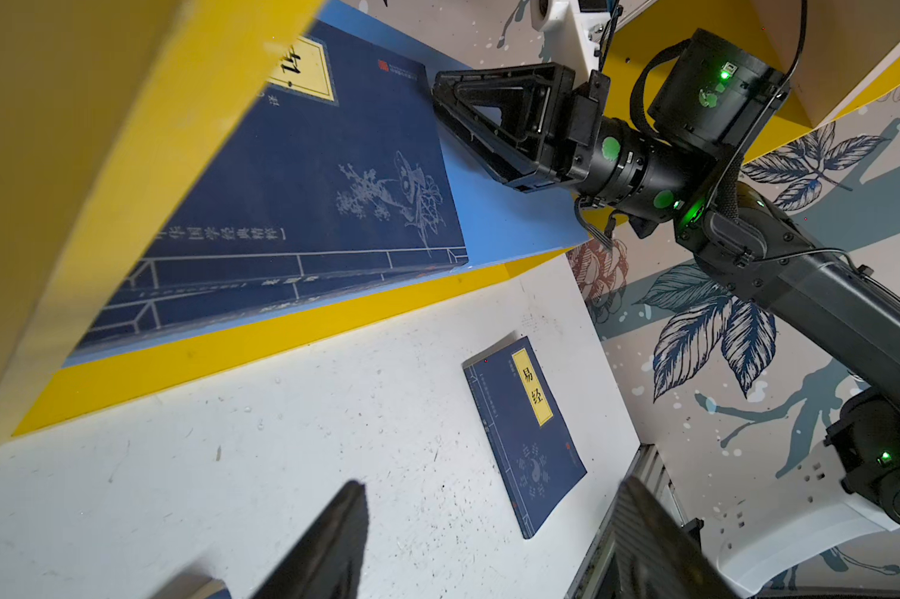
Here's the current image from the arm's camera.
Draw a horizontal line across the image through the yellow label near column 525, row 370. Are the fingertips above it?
no
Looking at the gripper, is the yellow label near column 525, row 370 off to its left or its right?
right
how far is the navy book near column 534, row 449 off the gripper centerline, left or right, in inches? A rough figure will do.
right: 2 inches
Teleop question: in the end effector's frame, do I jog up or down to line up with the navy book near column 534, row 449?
down
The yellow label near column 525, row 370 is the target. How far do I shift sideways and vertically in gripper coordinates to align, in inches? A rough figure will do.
right: 2 inches / down: 11 inches
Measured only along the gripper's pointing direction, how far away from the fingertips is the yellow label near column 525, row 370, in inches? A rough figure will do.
14 inches
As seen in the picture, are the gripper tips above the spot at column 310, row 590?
yes
